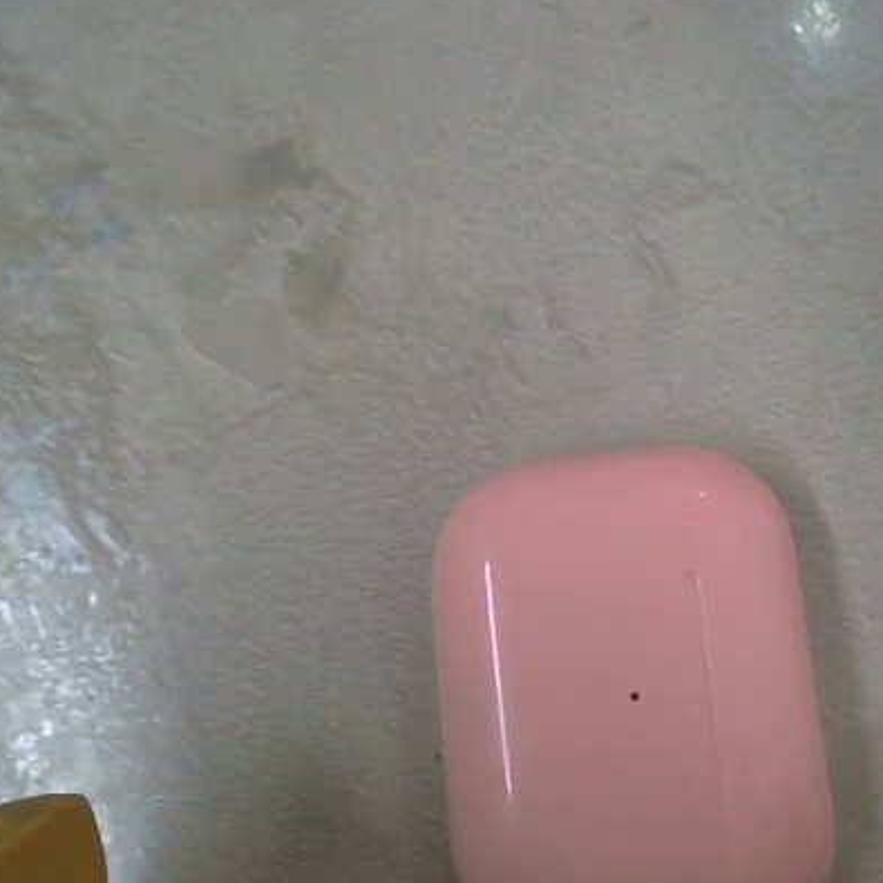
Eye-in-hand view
If I want the fingers aimed exactly at the closed pink charging case at pixel (635, 705), how do I shift them without going forward? No need to be exact.
right: 15 millimetres; up: 10 millimetres
how much further forward from the gripper tips to the closed pink charging case at pixel (635, 705)
No need to be exact.
approx. 10 millimetres
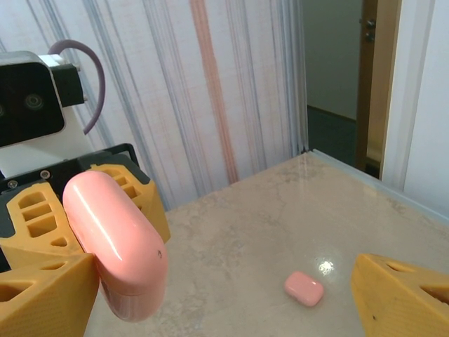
If I want the fingers aimed exactly at the case, how do I shift them without going forward? No need to be exact.
left: 34 millimetres; up: 9 millimetres
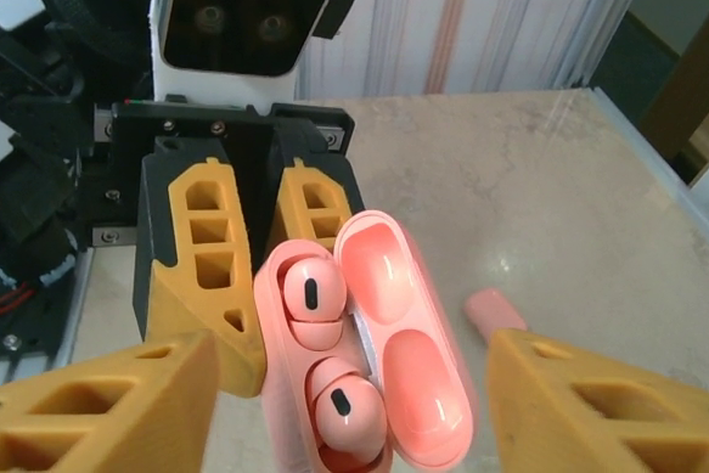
If I want the fingers aimed exactly at the case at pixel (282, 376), how do I shift them without going forward? No need to be exact.
left: 16 millimetres; down: 17 millimetres
